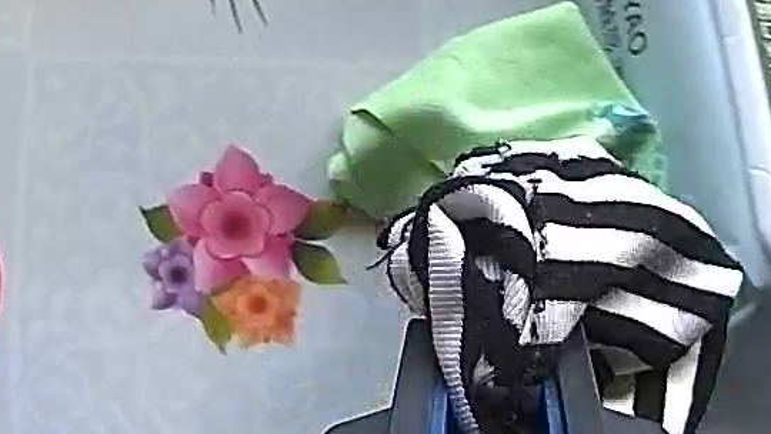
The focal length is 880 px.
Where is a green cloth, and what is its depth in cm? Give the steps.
Pixel: (477, 96)
Opposite edges: (342, 128), (629, 89)
Span in the image = sqrt((629 - 342)^2 + (128 - 89)^2) = 290 px
Actual span ≈ 8.4 cm
Distance = focal length * actual span / span in the image = 880 * 8.4 / 290 = 25.5 cm
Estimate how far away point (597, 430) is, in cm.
9.3
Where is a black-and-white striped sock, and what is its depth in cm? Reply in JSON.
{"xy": [577, 267], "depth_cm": 11.2}
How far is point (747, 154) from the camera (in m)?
0.227
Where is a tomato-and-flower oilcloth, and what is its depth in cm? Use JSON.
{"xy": [34, 82], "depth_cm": 23.7}
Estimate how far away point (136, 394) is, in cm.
21.6
